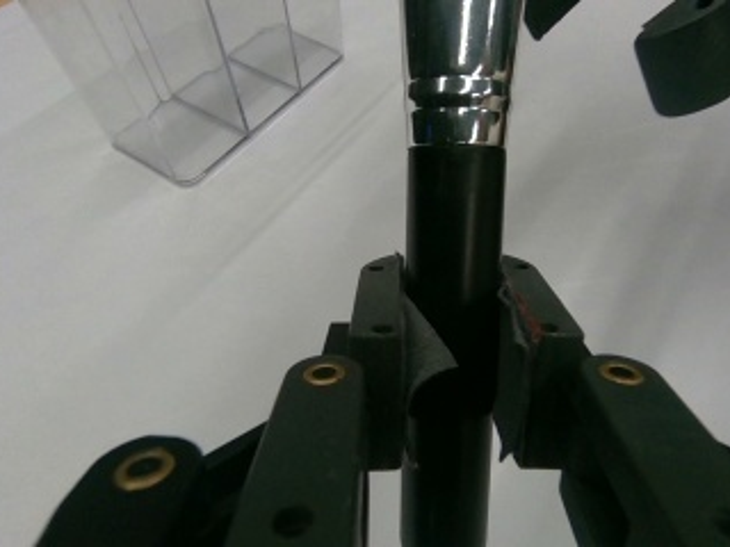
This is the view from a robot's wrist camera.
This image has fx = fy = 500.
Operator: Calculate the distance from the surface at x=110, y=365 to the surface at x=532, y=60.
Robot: 26.9 cm
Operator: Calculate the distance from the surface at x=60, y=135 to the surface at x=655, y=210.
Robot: 29.8 cm
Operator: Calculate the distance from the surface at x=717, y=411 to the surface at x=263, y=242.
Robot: 19.0 cm
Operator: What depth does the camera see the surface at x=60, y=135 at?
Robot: 26.2 cm
